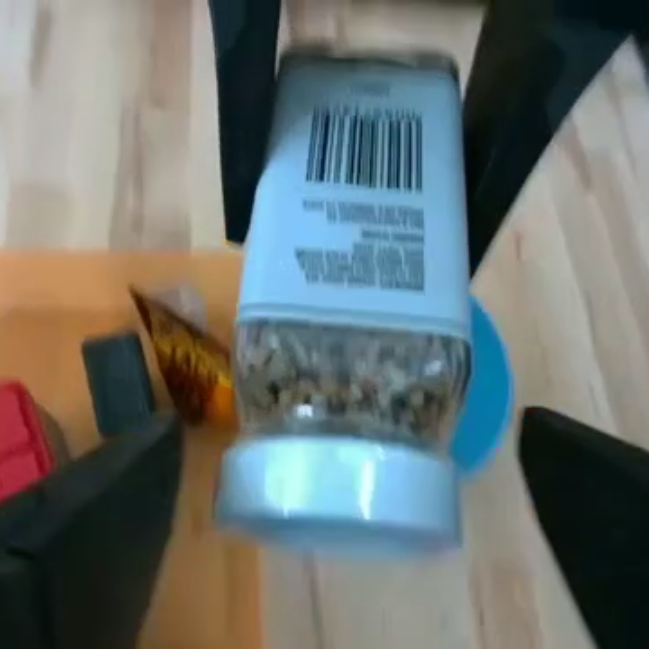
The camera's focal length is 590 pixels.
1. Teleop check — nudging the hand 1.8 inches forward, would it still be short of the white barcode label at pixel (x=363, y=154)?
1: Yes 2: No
2
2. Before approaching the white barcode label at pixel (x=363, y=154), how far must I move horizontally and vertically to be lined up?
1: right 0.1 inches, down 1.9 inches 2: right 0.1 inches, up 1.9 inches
2
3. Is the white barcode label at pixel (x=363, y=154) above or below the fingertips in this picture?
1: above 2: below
1
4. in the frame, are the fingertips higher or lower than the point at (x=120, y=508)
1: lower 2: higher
2
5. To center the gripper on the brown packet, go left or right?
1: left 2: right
1
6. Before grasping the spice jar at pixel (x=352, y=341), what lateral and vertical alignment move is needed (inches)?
left 0.0 inches, up 0.7 inches
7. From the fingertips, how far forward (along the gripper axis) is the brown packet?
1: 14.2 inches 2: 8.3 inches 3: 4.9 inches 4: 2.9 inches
2
